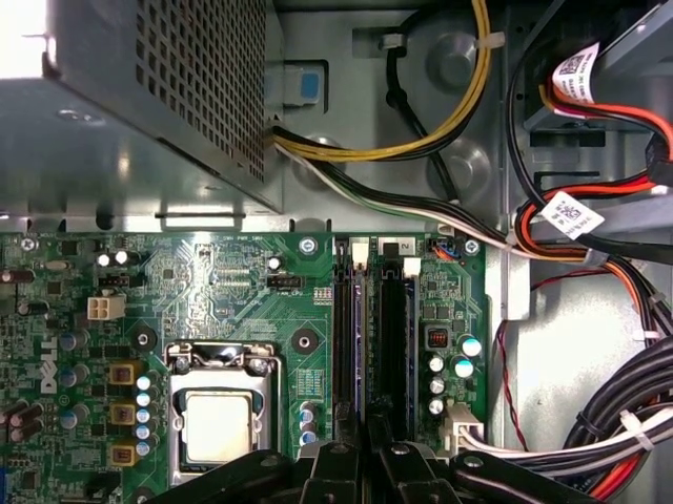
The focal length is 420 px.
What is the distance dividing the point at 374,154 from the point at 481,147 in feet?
0.202

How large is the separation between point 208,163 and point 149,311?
115mm

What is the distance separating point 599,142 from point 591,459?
134 millimetres

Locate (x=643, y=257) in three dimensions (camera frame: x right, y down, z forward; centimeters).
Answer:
(9.0, 0.0, 12.0)

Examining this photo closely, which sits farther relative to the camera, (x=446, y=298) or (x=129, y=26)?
(x=446, y=298)

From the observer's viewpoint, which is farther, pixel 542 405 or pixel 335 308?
pixel 542 405

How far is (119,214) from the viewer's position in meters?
0.194

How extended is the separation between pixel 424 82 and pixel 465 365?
13.1 cm

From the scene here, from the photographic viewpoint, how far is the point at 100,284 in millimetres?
189

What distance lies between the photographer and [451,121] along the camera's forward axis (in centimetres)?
15.2

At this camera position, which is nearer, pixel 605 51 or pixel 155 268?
pixel 605 51

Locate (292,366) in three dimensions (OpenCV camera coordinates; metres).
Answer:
(-0.019, 0.049, 0.187)

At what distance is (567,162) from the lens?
186mm

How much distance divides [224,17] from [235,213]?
0.308ft

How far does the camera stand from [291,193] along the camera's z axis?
0.198m

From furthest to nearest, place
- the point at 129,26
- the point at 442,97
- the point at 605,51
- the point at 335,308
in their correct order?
the point at 442,97, the point at 335,308, the point at 605,51, the point at 129,26

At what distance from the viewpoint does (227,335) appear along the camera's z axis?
189 mm

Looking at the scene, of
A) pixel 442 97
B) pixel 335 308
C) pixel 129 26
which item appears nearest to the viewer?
pixel 129 26

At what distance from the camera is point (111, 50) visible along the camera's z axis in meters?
0.060

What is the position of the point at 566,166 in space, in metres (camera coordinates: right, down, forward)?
(0.104, -0.041, 0.187)

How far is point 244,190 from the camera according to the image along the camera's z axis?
0.136 metres

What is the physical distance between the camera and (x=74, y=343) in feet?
0.605

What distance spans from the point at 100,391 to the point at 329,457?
14.2 centimetres
